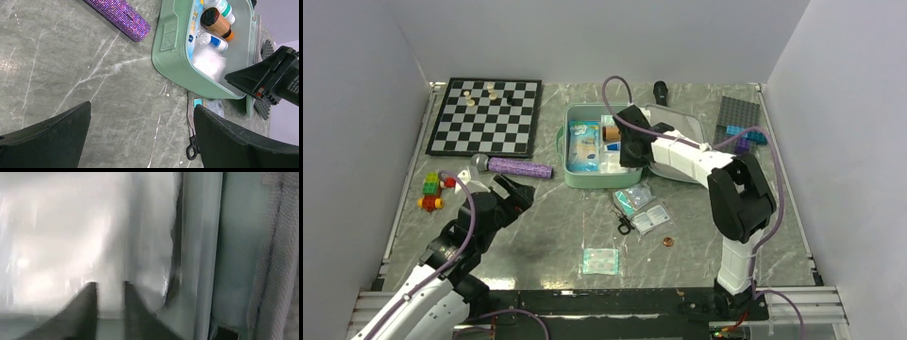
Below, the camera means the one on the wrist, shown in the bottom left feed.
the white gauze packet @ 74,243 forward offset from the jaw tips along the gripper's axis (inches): 1.1
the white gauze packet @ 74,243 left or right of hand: left
